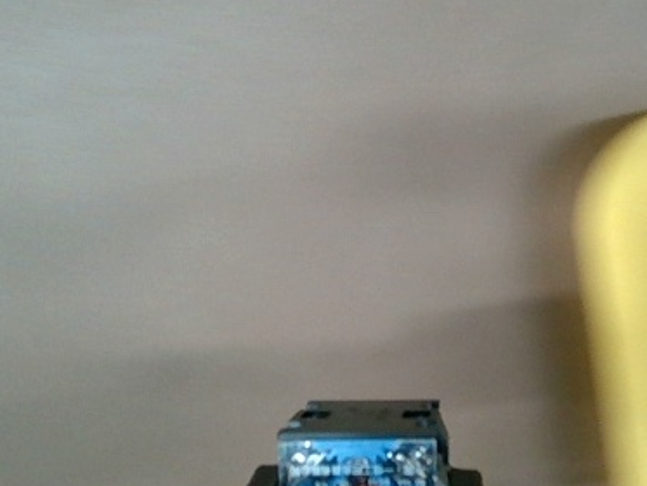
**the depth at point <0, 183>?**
about 25.5 cm

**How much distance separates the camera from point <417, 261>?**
about 24.6 cm

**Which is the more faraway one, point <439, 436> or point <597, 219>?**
point <597, 219>

